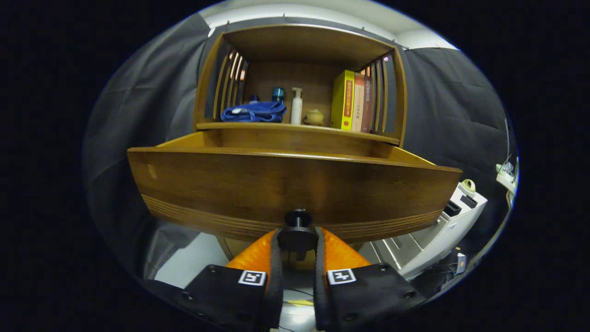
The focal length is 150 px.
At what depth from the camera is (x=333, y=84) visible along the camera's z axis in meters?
0.62

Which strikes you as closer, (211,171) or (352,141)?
(211,171)

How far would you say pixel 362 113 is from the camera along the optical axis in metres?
0.50

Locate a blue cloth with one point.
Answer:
(253, 112)

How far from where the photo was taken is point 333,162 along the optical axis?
5.21 inches

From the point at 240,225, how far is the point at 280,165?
102 millimetres

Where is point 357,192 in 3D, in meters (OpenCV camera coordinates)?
(0.060, 0.024, 0.146)

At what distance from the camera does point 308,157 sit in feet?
0.43

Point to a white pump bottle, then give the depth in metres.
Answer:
[297,106], 0.621 metres

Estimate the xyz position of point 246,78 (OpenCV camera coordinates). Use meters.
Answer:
(-0.271, -0.558, 0.605)

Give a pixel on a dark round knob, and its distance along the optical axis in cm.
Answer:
(297, 235), 11.7 cm

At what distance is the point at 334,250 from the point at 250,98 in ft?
2.54

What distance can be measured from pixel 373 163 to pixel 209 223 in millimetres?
209

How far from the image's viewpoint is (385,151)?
36.1 cm

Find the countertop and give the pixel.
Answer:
[295,126]

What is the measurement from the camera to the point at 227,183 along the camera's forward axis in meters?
0.14

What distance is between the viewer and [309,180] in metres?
0.14

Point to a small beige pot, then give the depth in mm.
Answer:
[315,117], 606 mm

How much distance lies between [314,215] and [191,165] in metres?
0.15

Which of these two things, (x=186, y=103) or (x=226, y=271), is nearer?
(x=226, y=271)

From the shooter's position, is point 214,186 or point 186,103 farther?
point 186,103

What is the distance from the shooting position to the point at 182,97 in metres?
0.72

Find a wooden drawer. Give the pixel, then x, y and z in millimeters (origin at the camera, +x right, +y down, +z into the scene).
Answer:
(295,185), at (-4, 14, 142)
